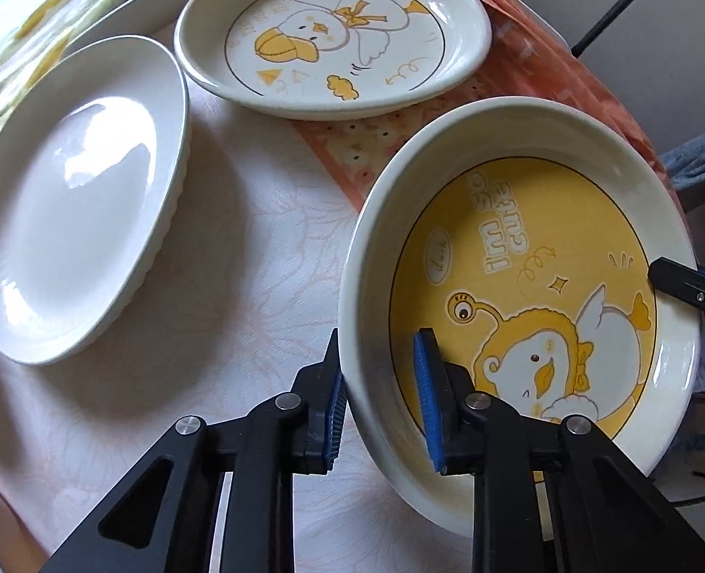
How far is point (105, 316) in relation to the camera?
0.10 meters

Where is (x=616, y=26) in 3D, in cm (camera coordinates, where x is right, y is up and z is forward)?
(47.3, 46.5, 31.5)

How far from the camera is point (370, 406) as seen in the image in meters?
0.10

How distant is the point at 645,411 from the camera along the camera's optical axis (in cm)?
11.9

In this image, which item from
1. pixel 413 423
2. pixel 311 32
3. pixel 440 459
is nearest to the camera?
pixel 440 459

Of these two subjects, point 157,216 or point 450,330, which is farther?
point 450,330

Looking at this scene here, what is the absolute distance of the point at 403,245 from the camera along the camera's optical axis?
0.417ft

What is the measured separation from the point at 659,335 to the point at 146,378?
0.861 ft

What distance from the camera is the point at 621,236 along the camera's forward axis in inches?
5.37

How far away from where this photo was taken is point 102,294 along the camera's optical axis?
0.12 m

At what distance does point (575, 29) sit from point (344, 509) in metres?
0.79

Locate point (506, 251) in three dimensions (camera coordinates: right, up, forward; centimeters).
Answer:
(6.6, 1.5, 13.3)

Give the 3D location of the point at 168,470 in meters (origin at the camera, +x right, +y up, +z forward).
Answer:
(-0.044, -0.044, 0.061)

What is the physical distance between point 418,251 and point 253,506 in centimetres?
10.6

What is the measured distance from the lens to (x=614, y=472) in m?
0.05

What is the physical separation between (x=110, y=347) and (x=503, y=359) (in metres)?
0.17

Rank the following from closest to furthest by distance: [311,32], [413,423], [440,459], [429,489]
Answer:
[440,459] < [429,489] < [413,423] < [311,32]

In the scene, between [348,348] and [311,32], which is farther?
[311,32]

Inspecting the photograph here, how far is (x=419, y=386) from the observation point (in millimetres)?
100

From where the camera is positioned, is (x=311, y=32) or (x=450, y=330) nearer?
(x=450, y=330)

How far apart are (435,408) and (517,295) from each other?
0.08 meters

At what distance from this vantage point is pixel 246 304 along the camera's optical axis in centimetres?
12.9

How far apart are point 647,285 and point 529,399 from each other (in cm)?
10.1
